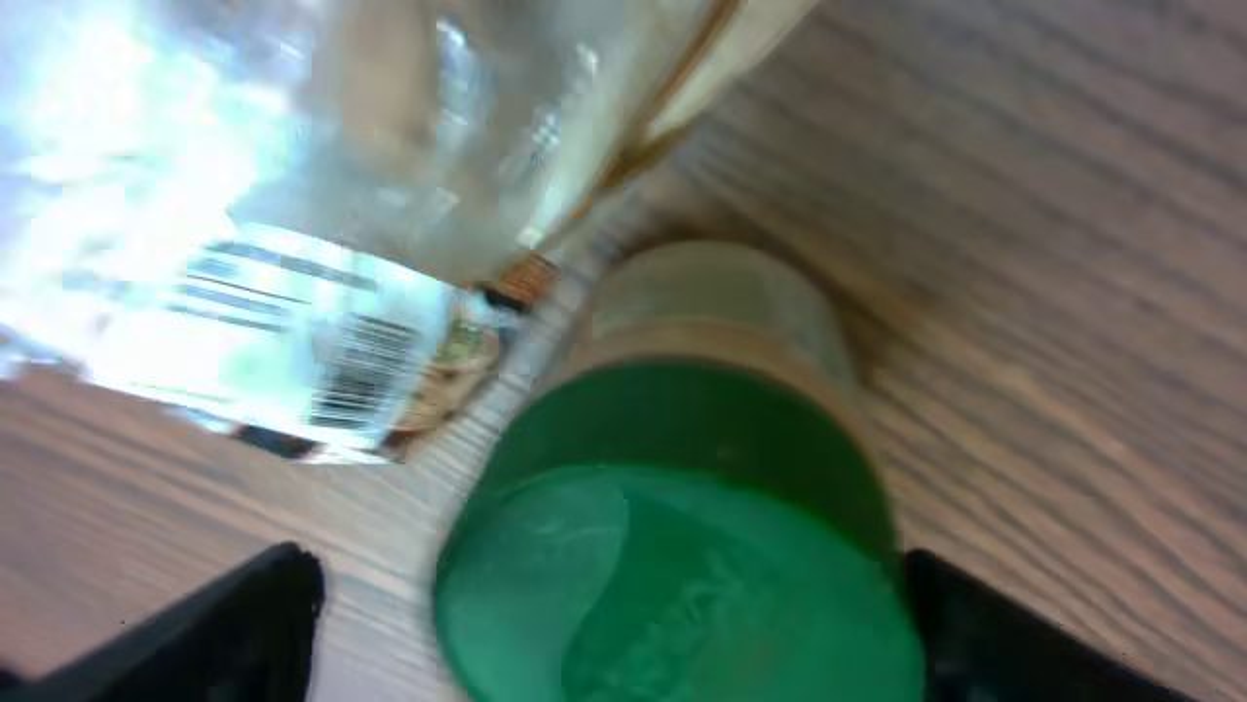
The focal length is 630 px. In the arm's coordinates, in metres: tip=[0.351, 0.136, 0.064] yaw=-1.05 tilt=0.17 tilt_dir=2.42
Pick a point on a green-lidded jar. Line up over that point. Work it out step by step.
Green-lidded jar: pixel (669, 566)
Where the gripper would land: (616, 580)
Gap right in the image ~ 0.009 m
Gap up in the image ~ 0.017 m
Image right, in the arm's axes = (cos(yaw), sin(yaw)) = (cos(-1.05), sin(-1.05)) = (0.498, -0.867)
Image up, in the arm's axes = (-sin(yaw), cos(yaw)) = (0.867, 0.498)
Move = gap right * image right + gap up * image up = 0.009 * (0.498, -0.867) + 0.017 * (0.867, 0.498) = (0.019, 0.001) m
Target = tip + move = (0.351, 0.136) + (0.019, 0.001) = (0.370, 0.137) m
Distance to move = sqrt(0.019**2 + 0.001**2) = 0.019 m
Lined up already (within 0.02 m)? 0.019 < 0.02, so yes
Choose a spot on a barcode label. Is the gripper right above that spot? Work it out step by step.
Barcode label: pixel (371, 369)
Where the gripper would land: (616, 580)
Gap right in the image ~ -0.052 m
Gap up in the image ~ 0.016 m
Image right, in the arm's axes = (cos(yaw), sin(yaw)) = (cos(-1.05), sin(-1.05)) = (0.498, -0.867)
Image up, in the arm's axes = (-sin(yaw), cos(yaw)) = (0.867, 0.498)
Move = gap right * image right + gap up * image up = -0.052 * (0.498, -0.867) + 0.016 * (0.867, 0.498) = (-0.012, 0.053) m
Target = tip + move = (0.351, 0.136) + (-0.012, 0.053) = (0.339, 0.189) m
Distance to move = sqrt((-0.012)**2 + 0.053**2) = 0.054 m
Lined up (within 0.02 m)? 0.054 >= 0.02, so no
